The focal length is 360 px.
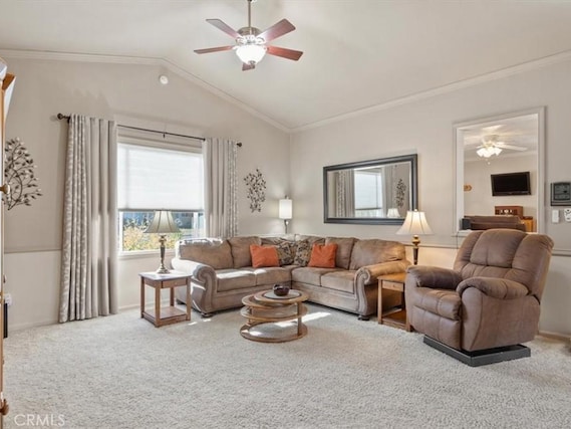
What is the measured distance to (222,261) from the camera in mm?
5285

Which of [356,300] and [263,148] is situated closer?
[356,300]

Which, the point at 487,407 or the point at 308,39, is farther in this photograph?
the point at 308,39

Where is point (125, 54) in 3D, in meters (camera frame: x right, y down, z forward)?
(-2.05, -2.05, 4.77)

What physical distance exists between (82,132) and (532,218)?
8552 millimetres

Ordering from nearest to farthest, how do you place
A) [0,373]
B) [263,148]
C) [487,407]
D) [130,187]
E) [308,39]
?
[0,373] → [487,407] → [308,39] → [130,187] → [263,148]

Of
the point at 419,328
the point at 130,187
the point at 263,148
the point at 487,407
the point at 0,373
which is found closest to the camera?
the point at 0,373

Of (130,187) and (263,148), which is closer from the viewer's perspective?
(130,187)

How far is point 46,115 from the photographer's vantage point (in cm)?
439

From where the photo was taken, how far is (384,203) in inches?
210

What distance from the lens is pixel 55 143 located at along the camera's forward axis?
4.44 meters

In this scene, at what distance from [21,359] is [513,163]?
9.27 m

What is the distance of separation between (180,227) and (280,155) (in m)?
2.29

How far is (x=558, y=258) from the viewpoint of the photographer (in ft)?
11.9

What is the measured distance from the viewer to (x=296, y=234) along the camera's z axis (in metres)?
6.57

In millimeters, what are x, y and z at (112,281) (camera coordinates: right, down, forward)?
(-2200, 859, 4740)

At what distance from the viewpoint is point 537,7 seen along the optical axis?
3057 mm

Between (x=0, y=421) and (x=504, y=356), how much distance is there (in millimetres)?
3439

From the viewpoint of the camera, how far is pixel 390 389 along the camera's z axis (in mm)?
2584

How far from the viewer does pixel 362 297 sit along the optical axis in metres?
4.31

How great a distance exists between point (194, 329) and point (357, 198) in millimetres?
3104

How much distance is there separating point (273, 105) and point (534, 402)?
512cm

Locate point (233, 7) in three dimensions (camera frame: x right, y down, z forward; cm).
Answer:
(-54, -215, 382)
